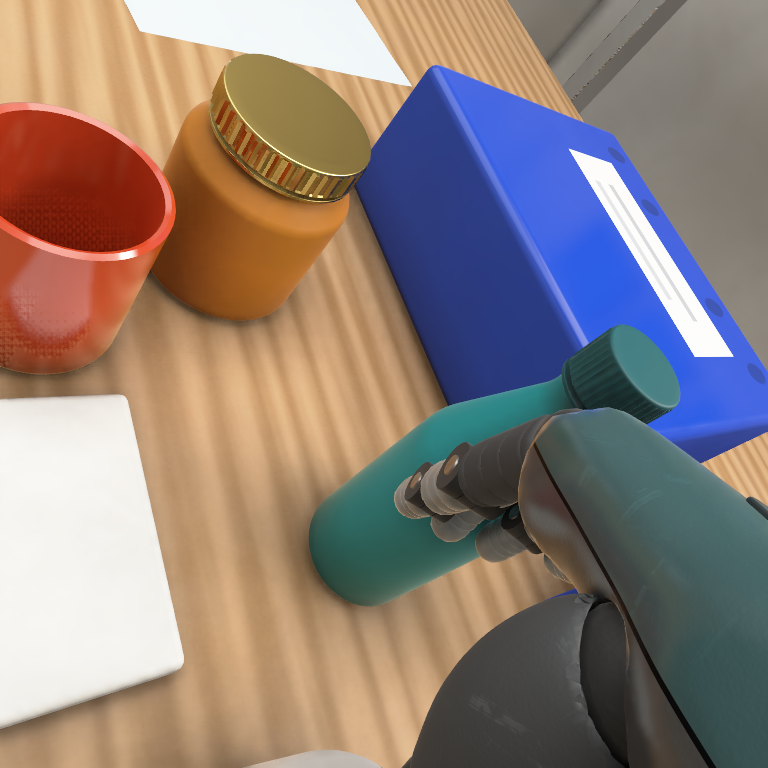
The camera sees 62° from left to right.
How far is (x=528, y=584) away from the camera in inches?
14.96

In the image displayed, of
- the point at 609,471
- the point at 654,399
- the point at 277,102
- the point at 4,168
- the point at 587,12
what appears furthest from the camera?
the point at 587,12

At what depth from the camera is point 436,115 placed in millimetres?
414

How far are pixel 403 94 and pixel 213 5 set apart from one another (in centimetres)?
18.9

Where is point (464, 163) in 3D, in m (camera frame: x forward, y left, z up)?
(0.397, -0.050, 0.136)

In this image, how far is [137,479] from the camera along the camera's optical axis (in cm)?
27.0

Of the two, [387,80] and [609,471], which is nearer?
[609,471]

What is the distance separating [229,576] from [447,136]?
0.292m

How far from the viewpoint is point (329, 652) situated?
11.44 inches

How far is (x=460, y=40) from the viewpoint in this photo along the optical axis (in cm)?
77.9

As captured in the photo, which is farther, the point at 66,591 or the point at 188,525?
the point at 188,525

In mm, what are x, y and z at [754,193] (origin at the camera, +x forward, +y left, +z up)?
(1612, -927, 477)

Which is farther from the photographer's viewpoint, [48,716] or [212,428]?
[212,428]

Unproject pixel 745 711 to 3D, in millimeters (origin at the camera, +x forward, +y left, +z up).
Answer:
(67, -38, -34)

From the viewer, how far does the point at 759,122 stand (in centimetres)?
159.8

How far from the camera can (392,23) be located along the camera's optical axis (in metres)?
0.691

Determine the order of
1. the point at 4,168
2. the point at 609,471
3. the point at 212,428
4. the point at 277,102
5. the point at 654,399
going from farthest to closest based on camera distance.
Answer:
the point at 212,428
the point at 277,102
the point at 4,168
the point at 654,399
the point at 609,471

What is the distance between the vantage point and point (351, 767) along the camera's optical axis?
19.3 cm

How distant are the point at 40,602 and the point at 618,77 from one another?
2.083 m

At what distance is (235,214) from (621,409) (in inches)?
7.45

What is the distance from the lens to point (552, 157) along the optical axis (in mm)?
445

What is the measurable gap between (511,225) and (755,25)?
169.2 centimetres

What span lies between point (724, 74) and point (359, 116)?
153.4 cm
